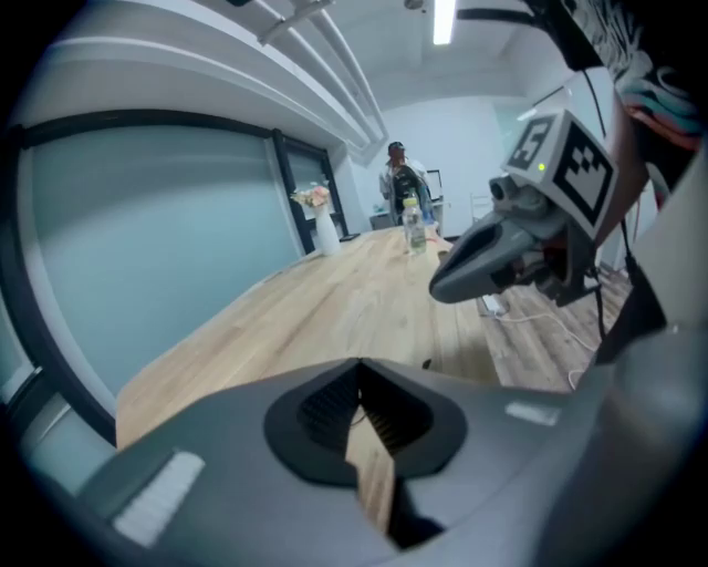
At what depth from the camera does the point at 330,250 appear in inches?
30.76

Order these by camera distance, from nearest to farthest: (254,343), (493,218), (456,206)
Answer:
(493,218)
(254,343)
(456,206)

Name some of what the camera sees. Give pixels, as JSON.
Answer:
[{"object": "person", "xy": [397, 178]}]

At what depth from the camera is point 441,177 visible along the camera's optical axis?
8.488 ft

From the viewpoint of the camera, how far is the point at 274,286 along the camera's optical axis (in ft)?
1.824

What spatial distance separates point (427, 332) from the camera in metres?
0.197

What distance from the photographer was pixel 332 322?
0.270m

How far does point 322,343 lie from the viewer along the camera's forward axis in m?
0.226

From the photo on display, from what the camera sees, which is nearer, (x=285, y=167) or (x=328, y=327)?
(x=328, y=327)

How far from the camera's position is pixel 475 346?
156 millimetres

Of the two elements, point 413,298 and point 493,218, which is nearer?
point 493,218

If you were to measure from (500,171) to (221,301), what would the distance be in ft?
14.092

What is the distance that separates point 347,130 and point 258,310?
8.102 feet

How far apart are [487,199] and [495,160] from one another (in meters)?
0.830

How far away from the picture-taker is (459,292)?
13.3cm

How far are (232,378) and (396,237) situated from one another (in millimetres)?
795

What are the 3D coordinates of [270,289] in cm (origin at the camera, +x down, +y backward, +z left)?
(3.2, -53.5, 29.7)

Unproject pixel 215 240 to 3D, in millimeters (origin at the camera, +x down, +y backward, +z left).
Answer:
(-219, -761, 794)
